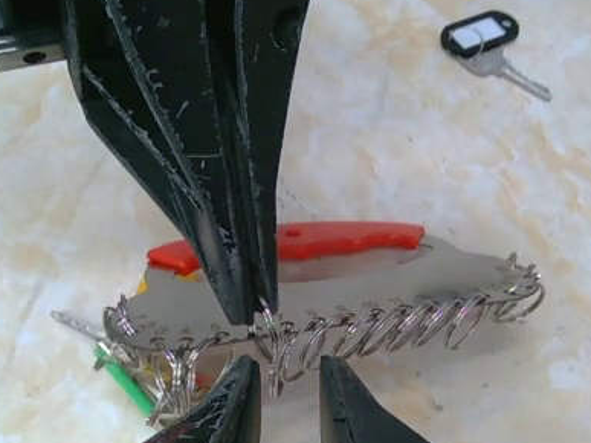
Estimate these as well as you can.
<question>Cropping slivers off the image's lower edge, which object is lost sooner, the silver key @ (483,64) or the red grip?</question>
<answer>The red grip</answer>
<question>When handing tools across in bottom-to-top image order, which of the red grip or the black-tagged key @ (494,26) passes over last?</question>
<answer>The black-tagged key</answer>
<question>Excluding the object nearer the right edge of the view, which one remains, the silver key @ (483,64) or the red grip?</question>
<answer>The red grip</answer>
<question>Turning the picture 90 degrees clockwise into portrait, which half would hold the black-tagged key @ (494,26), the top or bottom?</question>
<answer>Bottom</answer>
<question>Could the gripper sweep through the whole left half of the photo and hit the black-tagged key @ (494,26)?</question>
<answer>No</answer>
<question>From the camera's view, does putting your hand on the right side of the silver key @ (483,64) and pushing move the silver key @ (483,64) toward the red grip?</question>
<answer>Yes</answer>
